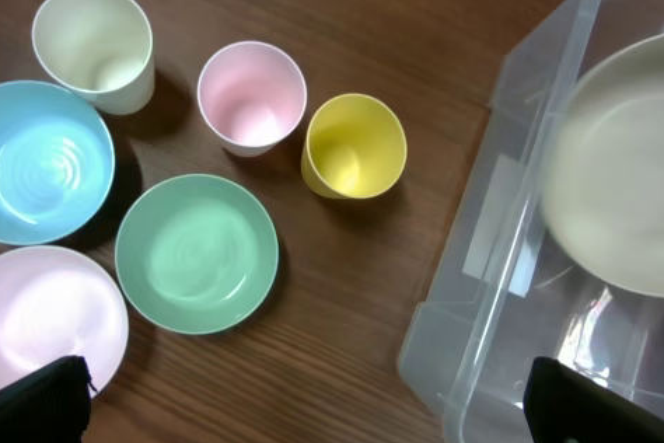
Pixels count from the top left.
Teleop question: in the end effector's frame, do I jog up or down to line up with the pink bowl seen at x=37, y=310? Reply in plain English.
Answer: In the gripper's frame, the vertical direction toward the pink bowl seen at x=37, y=310 is down.
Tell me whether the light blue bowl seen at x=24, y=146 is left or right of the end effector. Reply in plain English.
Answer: Relative to my fingers, the light blue bowl seen at x=24, y=146 is on my left.
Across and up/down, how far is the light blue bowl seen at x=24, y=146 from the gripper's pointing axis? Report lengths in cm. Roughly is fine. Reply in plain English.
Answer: To line the gripper up with the light blue bowl seen at x=24, y=146 in its own frame, it should move 23 centimeters left and 4 centimeters down.
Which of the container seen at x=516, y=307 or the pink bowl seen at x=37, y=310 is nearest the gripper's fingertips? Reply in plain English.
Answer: Weighing the container seen at x=516, y=307 against the pink bowl seen at x=37, y=310, the one closer to the hand is the pink bowl.
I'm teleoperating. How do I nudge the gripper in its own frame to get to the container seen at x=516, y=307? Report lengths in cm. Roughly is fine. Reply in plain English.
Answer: Using the gripper's own axes, the move from the fingertips to the container seen at x=516, y=307 is 20 centimeters right, 19 centimeters down and 28 centimeters forward.
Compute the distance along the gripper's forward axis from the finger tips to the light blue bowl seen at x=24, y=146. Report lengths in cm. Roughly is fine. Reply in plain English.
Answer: Projected onto the approach axis, the distance from the fingertips to the light blue bowl seen at x=24, y=146 comes to 28 centimeters.
